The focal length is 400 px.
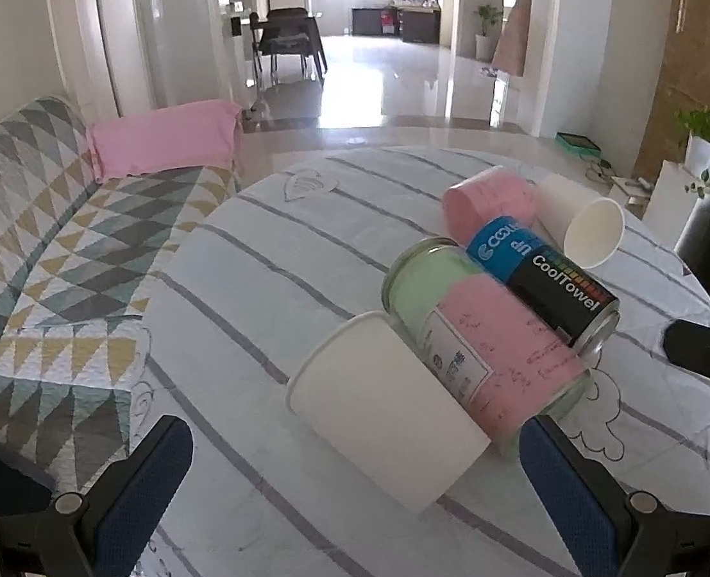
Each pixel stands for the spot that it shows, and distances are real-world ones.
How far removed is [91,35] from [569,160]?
324.9 centimetres

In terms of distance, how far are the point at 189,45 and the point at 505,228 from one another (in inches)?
102.03

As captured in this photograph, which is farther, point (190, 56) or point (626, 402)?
point (190, 56)

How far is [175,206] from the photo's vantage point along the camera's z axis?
106.3cm

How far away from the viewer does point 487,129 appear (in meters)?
2.665

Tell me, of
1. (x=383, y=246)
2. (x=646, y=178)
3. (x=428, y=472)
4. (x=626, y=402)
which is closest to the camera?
(x=428, y=472)

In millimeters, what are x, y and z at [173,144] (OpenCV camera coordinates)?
(-634, -510, 1221)

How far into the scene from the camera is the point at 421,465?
0.505ft

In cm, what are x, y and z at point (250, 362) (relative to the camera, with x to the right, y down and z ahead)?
(-6.9, 4.8, 25.2)

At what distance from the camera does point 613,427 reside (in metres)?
0.208

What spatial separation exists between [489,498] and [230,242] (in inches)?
11.58

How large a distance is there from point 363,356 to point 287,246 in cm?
19.0

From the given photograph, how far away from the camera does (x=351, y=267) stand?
1.063 ft

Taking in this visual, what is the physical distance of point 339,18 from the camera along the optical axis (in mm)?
4507

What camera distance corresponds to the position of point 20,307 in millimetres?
768

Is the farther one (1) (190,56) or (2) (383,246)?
(1) (190,56)

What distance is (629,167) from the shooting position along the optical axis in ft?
6.732

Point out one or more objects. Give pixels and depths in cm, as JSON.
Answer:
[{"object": "striped round table", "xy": [337, 556], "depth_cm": 16.1}, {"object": "white paper cup", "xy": [388, 405], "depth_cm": 16.8}, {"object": "black-and-blue CoolTowel can", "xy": [548, 280], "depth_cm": 23.1}]
